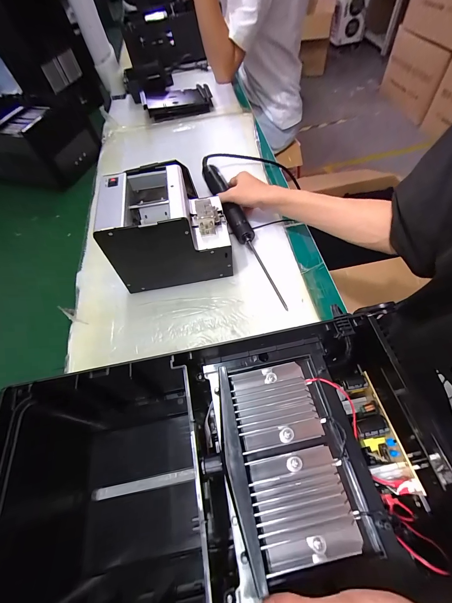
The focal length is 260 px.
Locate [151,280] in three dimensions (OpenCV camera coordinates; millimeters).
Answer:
(-123, -34, 434)

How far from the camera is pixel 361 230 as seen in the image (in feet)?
1.315

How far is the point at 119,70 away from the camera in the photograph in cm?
85.0

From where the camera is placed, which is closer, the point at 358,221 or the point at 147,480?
the point at 147,480

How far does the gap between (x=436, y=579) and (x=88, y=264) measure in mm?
567

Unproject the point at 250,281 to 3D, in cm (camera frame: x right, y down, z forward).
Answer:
(4.1, -3.4, 44.7)

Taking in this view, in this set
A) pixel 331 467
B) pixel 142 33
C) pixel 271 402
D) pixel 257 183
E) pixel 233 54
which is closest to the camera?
pixel 331 467

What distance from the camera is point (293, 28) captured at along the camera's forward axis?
2.873ft

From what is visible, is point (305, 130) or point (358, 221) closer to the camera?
point (358, 221)

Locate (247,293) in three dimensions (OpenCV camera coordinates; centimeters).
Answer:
(3.6, -1.4, 43.6)

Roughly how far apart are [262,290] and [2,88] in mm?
1725

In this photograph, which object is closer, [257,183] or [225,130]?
[257,183]

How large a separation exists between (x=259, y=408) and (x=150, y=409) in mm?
154

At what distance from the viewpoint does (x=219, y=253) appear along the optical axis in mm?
407

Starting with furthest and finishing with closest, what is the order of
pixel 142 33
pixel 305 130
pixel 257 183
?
pixel 305 130
pixel 142 33
pixel 257 183

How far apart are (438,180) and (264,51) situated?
3.035 ft

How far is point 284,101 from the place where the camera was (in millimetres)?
1083

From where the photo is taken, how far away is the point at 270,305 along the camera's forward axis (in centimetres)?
42.0

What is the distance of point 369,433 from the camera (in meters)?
0.235

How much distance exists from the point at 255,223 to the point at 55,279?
50.7 cm

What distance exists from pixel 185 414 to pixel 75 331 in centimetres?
22.7

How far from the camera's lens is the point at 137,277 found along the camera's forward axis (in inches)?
16.63

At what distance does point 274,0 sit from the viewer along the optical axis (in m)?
0.753
